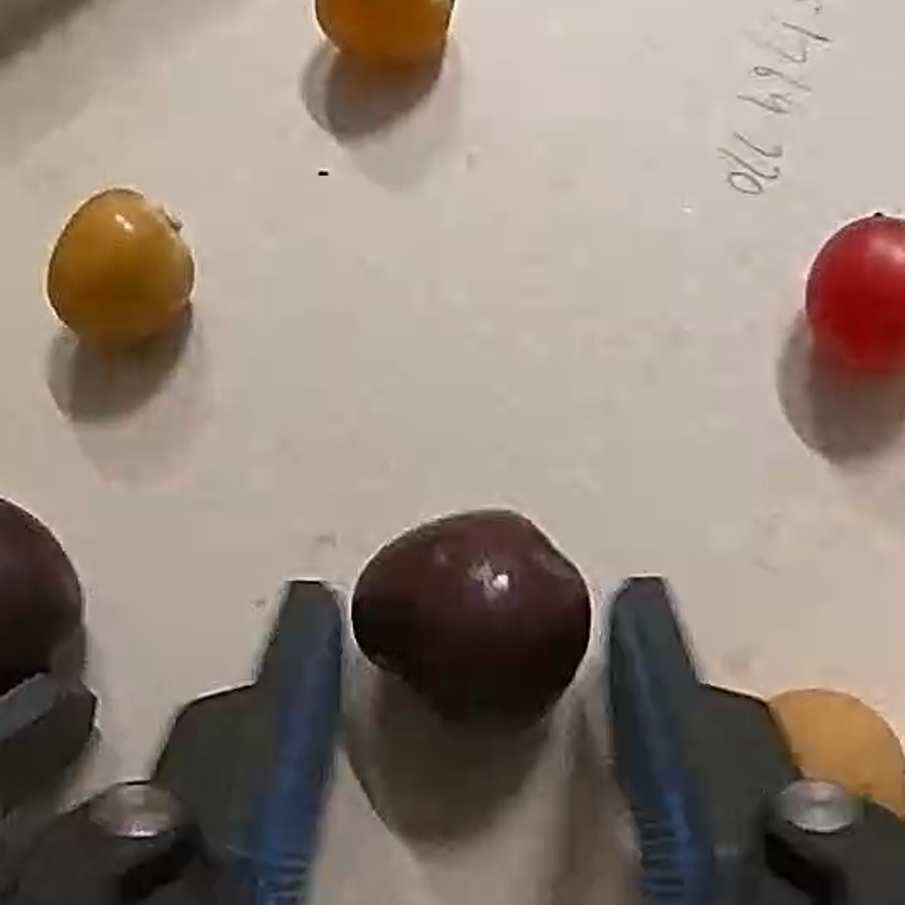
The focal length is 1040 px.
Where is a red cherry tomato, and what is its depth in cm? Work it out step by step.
Position in the image: (883, 292)
Endpoints: (882, 216), (882, 372)
Span in pixels = 372 − 216 = 156 px
True span ≈ 2.1 cm
Depth = focal length × true span ÷ span in pixels = 1040 × 2.1 ÷ 156 = 14.0 cm
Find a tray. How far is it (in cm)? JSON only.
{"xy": [527, 286], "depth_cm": 15.5}
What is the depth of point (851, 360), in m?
0.14
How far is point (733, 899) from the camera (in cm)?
7.2
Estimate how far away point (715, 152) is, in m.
0.16
